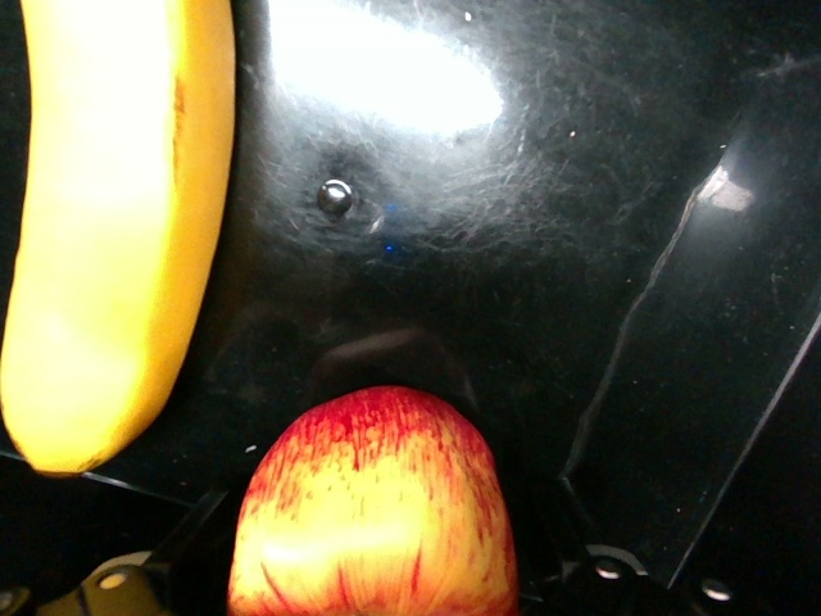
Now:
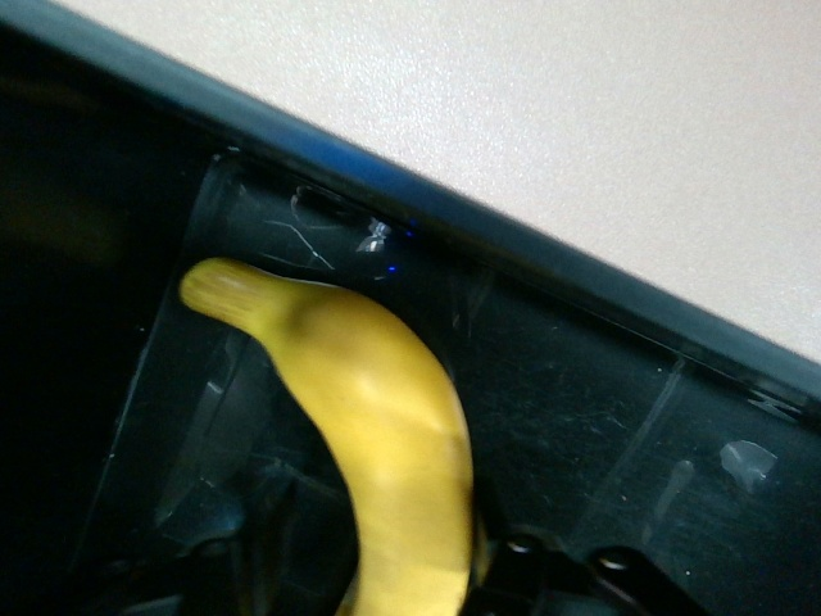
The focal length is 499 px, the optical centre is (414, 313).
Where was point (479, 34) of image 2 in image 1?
out of view
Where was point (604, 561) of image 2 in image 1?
on the gripper
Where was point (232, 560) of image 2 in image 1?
on the gripper
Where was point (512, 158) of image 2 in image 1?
out of view
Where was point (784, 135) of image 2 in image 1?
out of view
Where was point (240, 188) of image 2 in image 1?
out of view
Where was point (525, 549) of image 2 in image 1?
on the gripper
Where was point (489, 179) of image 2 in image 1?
out of view
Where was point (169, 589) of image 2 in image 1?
on the gripper
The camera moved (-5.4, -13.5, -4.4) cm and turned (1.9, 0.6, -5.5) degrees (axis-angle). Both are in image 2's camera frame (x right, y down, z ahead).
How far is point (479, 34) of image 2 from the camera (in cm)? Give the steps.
Same point in image 1: out of view, so can't triangulate
Depth by eye ≈ 14.1 cm
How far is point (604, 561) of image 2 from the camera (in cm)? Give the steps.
Same point in image 1: it moves with the camera, so can't triangulate
Depth by eye ≈ 10.5 cm
